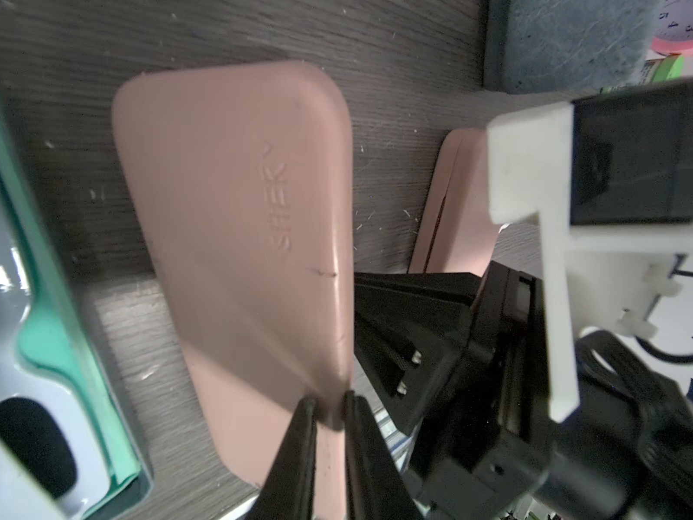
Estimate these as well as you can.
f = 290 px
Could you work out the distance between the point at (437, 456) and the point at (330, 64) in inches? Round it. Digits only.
6
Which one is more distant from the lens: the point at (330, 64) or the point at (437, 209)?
point at (437, 209)
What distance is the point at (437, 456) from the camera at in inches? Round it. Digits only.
4
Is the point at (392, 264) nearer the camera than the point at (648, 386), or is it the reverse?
point at (648, 386)
